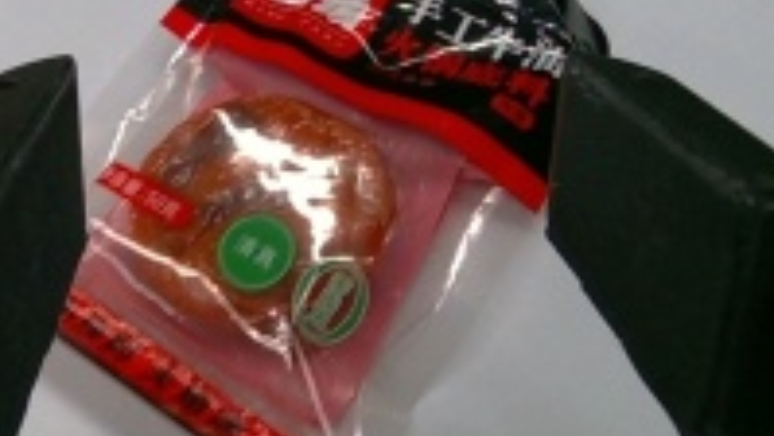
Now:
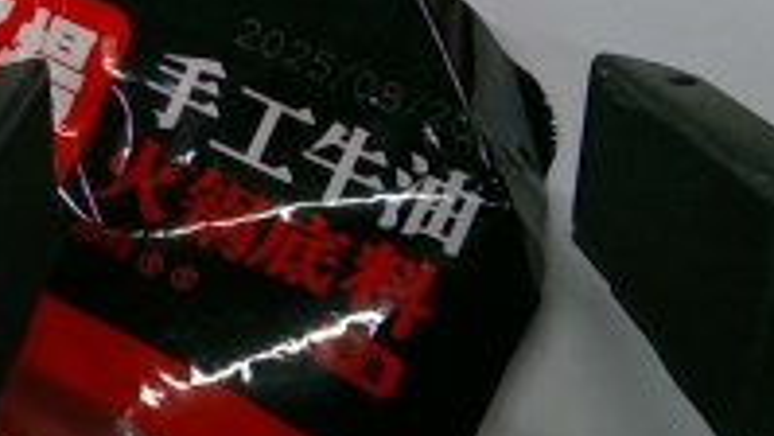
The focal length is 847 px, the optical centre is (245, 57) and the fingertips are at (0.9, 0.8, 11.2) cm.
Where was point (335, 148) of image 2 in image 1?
[497, 36]
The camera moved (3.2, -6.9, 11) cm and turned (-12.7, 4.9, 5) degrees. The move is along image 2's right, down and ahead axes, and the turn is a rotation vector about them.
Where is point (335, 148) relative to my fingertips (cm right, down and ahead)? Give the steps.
Same point in image 1: (497, 36)
Lens distortion: small
Corrected for the turn = (497, 36) rotated by (12.7, -4.9, -5) degrees = (416, -173)
Disparity in y = -173 - 148 = -321 px
Pixels from centre = -173 - 57 = -230 px
Depth = (focal length * move down - pixels from centre * move ahead) / disparity = (847 * (-6.9) - (-230) * 11) / (-321) = (-5844.3 - (-2530)) / (-321) = -3314.3 / (-321) = 10.3 cm
Right of the camera = (x - centre x) * depth / focal length = (335 - 245) * 10.3 / 847 = 1.1 cm
Down from the camera = (y - centre y) * depth / focal length = (148 - 57) * 10.3 / 847 = 1.1 cm
Offset = (right, down, depth) - fingertips = (1.1, 1.1, 10.3) - (0.9, 0.8, 11.2) = (0.2, 0.3, -0.9) cm
If I closed now, would that point be between the fingertips? yes
